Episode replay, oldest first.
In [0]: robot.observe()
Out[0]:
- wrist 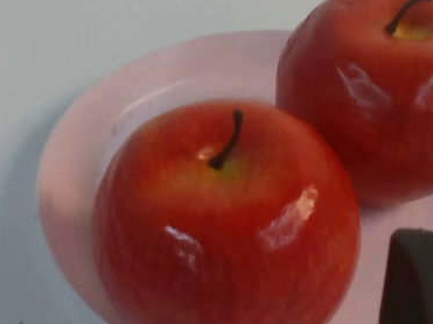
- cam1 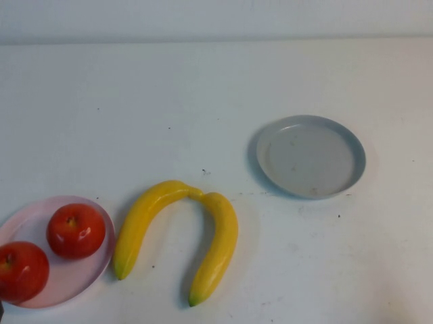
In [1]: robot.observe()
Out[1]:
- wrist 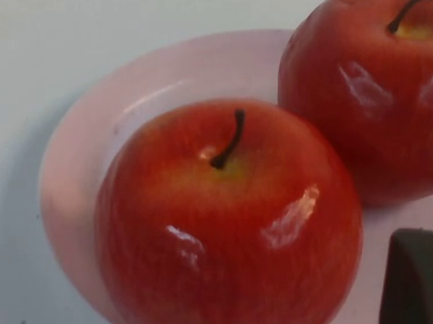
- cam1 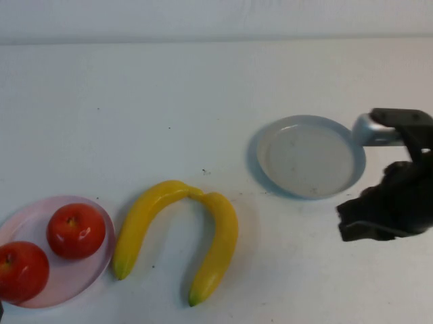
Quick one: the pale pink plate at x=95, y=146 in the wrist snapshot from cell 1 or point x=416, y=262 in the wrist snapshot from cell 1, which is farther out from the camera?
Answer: pale pink plate at x=95, y=146 in the wrist snapshot from cell 1
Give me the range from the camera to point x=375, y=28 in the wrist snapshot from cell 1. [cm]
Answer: 24.6
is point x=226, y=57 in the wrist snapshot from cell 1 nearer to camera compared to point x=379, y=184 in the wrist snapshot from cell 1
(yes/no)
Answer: no
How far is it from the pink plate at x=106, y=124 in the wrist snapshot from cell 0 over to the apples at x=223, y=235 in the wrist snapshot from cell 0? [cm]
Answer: 13.1
